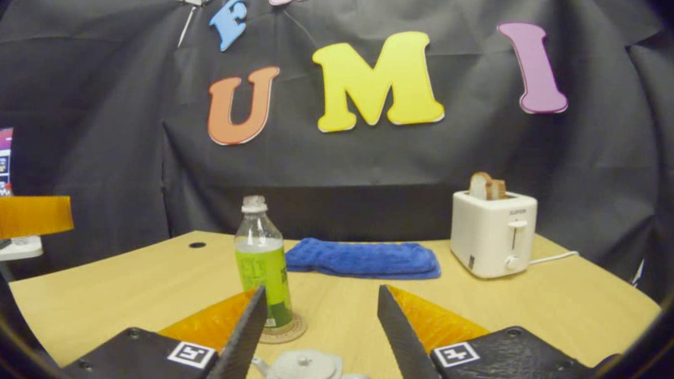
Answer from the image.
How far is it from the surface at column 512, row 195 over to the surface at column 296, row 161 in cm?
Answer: 57.1 cm
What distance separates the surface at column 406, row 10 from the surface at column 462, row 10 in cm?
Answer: 17.8 cm
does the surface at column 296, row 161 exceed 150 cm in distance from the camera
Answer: No
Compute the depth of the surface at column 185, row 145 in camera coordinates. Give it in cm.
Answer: 87.7 cm
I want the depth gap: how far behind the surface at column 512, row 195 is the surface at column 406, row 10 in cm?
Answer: 15.2 cm
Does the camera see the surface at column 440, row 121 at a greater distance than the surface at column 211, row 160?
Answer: No
